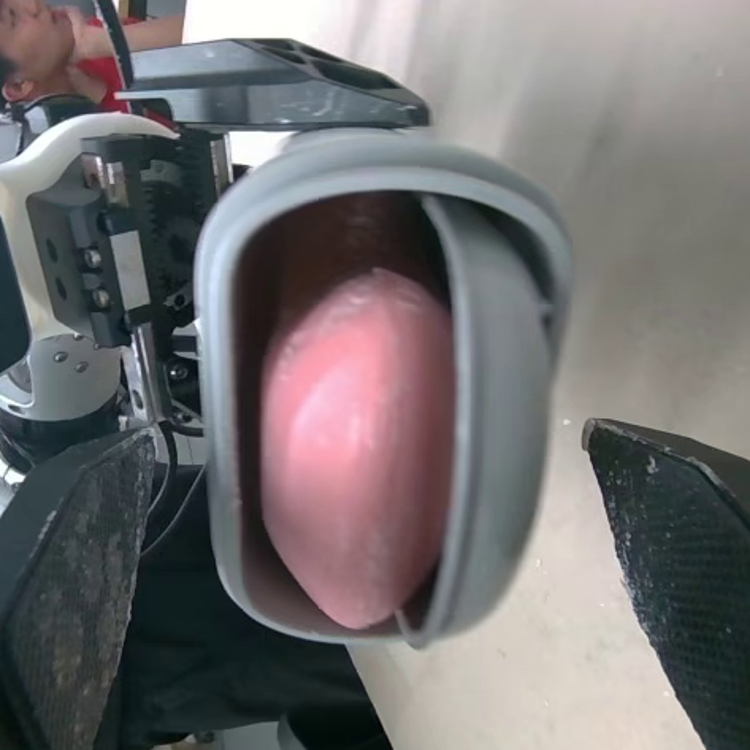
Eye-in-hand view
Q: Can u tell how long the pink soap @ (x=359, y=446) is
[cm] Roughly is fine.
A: 4
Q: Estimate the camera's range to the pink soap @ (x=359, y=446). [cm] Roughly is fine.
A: 6
